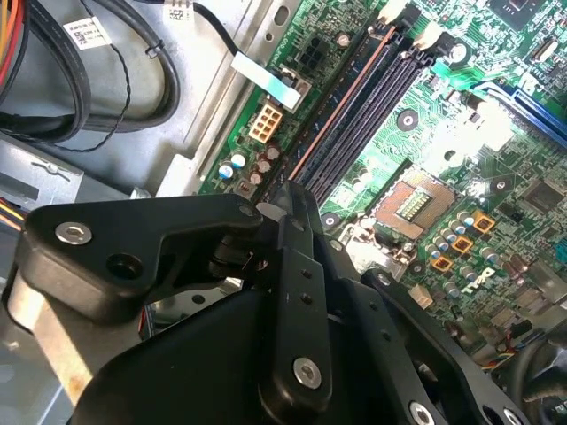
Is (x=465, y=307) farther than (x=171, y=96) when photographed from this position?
Yes

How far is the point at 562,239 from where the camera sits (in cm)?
23.2

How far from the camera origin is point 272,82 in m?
0.164

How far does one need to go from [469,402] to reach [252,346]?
2.02 inches

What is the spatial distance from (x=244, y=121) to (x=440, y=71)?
106 millimetres

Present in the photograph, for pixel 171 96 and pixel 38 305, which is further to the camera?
pixel 171 96

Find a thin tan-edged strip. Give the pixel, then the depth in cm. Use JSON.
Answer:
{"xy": [340, 106], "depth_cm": 15.3}

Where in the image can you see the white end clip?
(390,13)

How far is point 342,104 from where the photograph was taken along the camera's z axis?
0.154 metres

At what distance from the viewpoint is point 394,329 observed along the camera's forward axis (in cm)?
8.7

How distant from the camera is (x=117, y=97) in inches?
7.86

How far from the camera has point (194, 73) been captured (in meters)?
0.193

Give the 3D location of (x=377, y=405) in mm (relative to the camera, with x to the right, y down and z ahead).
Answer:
(18, 37, 66)

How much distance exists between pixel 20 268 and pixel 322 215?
0.174 meters

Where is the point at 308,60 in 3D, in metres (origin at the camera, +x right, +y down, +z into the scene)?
(0.012, -0.071, 0.164)

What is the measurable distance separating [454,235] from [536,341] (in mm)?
78

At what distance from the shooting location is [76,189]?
16.4 centimetres

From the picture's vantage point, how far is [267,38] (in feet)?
0.593

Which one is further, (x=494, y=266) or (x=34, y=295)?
(x=494, y=266)
